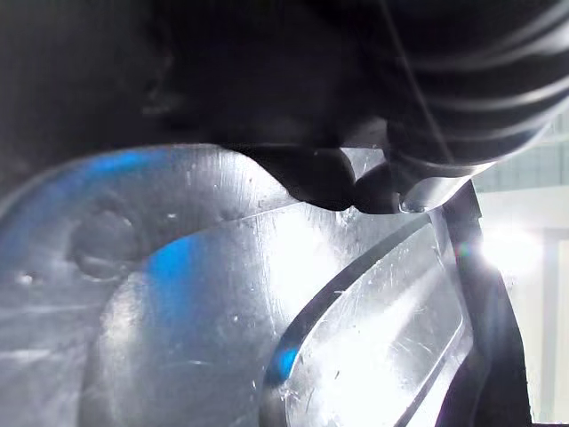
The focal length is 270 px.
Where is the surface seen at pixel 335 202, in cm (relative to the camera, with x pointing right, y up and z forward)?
(1.8, 0.8, 10.4)

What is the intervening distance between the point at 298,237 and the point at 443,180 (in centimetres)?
5.4

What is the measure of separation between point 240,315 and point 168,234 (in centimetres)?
3.6

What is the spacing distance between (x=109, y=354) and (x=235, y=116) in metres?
0.07

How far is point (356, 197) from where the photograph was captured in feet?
0.33

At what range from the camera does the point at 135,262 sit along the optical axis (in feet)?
0.24

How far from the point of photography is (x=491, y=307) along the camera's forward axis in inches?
7.39

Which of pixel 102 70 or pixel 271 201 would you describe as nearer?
pixel 102 70

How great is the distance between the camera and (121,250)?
0.07m

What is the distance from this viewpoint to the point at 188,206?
81mm

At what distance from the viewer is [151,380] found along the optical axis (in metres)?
0.07

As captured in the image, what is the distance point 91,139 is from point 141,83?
1.8cm

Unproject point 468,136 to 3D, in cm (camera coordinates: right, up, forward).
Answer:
(4.0, 2.0, 6.0)

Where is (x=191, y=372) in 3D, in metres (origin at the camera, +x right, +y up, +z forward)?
(-0.030, -0.046, 0.083)

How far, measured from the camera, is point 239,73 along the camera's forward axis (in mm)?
65

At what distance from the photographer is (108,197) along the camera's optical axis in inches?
2.69

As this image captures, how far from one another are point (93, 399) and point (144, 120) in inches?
2.72

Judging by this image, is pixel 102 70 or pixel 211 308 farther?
pixel 211 308

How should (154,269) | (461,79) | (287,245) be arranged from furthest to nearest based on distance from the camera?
(287,245)
(154,269)
(461,79)

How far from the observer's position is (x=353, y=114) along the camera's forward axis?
73 millimetres

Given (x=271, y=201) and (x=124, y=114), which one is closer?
(x=124, y=114)

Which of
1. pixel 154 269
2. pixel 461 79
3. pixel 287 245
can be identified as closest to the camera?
pixel 461 79
